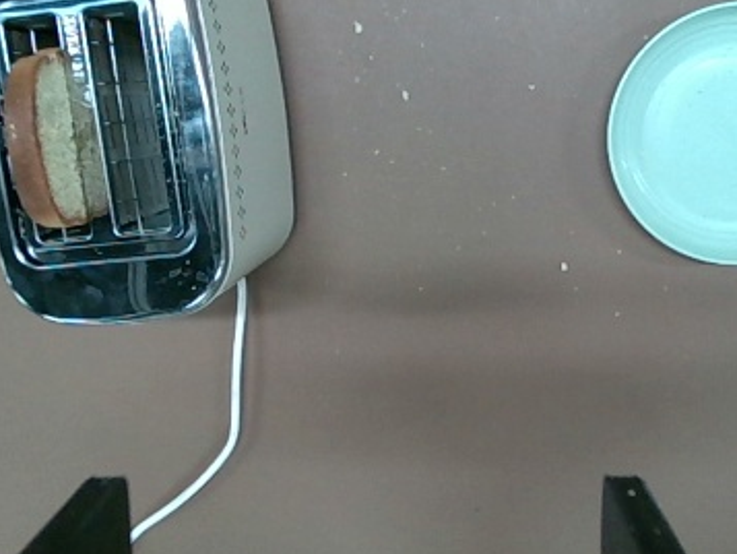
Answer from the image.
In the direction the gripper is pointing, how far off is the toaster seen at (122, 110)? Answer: Approximately 334 millimetres.
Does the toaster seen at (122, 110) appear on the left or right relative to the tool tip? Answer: Hmm, left.
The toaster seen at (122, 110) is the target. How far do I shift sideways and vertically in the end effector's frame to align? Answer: It's 173 millimetres to the left and 83 millimetres up.
